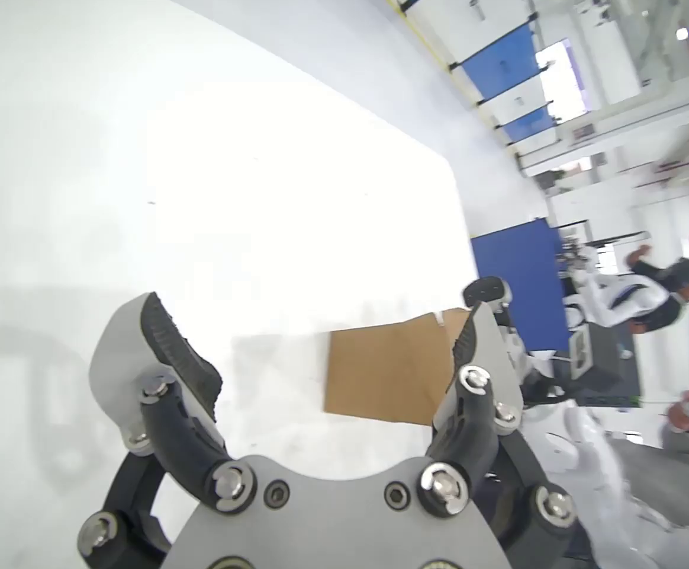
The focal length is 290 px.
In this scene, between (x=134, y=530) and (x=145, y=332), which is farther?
(x=145, y=332)

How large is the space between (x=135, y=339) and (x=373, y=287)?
31.1 centimetres

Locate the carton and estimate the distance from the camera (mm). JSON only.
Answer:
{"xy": [381, 373], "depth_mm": 244}

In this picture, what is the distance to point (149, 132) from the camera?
0.646 feet

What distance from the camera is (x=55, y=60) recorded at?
15.8 centimetres

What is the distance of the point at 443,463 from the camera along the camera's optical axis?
0.059 metres

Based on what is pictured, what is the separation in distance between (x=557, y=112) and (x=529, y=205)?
162.6 cm

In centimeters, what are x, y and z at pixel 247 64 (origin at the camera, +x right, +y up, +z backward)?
(-9.7, 21.9, -27.9)

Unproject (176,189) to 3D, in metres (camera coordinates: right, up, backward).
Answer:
(-0.124, 0.070, -0.205)

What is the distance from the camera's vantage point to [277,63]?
31.3 centimetres

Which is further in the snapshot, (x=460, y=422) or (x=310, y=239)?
(x=310, y=239)

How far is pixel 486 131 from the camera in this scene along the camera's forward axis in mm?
4645

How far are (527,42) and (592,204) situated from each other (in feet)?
12.406

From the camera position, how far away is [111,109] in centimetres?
18.0

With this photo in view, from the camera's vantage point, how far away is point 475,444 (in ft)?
0.222

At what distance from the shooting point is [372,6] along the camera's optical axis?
2.276m

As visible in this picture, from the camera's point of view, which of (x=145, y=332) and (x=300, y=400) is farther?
(x=300, y=400)

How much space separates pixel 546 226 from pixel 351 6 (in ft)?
6.711
